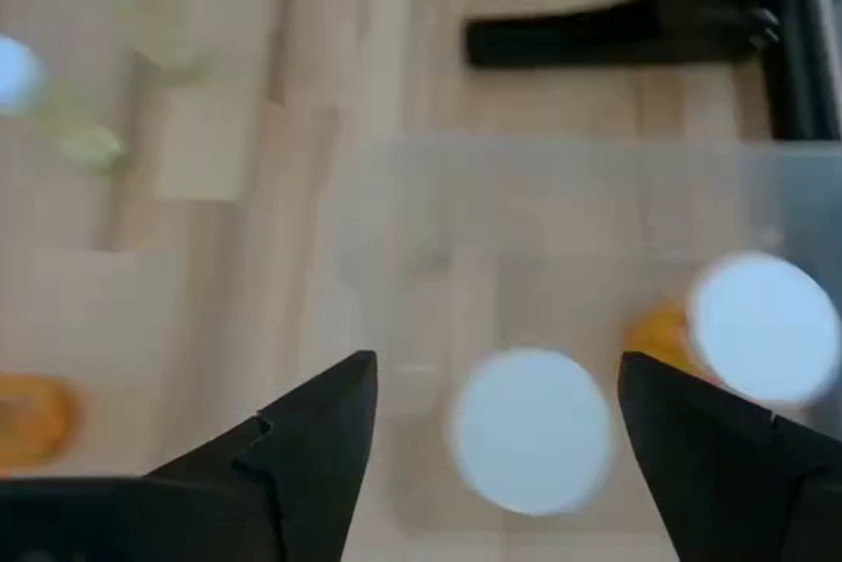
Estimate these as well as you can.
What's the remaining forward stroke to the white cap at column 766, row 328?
About 3.7 centimeters
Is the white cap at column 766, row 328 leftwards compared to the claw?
No
